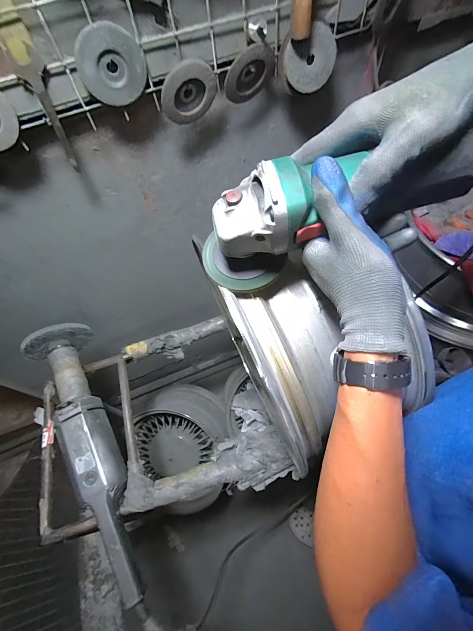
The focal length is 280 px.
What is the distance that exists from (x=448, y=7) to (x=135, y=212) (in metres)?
0.74

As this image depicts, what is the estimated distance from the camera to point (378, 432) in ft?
0.75

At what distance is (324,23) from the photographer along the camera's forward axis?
448 millimetres

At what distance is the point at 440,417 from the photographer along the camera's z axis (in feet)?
1.04

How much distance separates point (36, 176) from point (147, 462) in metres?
0.89

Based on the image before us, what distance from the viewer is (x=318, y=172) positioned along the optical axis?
23.0 centimetres

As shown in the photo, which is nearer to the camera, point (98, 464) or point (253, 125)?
point (98, 464)

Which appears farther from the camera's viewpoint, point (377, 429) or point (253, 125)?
point (253, 125)

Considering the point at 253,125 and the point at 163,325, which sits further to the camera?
the point at 163,325

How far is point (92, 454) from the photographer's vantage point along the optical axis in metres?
0.53

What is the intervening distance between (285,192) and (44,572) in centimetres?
154.2

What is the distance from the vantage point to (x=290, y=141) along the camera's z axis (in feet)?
2.10

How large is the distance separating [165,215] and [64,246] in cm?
23.5

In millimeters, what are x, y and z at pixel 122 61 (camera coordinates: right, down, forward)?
(-161, -359, 396)

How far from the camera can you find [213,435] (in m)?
0.90

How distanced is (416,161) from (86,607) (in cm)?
153.5

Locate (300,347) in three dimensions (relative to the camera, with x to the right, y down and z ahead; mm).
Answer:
(77, 38, 338)

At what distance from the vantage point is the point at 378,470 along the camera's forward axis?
223 millimetres

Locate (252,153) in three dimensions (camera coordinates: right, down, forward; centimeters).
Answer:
(3.7, -37.4, 64.5)

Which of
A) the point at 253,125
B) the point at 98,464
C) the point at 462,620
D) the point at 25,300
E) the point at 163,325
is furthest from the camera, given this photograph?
the point at 163,325

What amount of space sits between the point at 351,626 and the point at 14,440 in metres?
1.57

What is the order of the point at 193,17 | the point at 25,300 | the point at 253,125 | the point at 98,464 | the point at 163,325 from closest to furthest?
the point at 193,17
the point at 98,464
the point at 253,125
the point at 25,300
the point at 163,325

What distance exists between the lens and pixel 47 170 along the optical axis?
51.3 cm
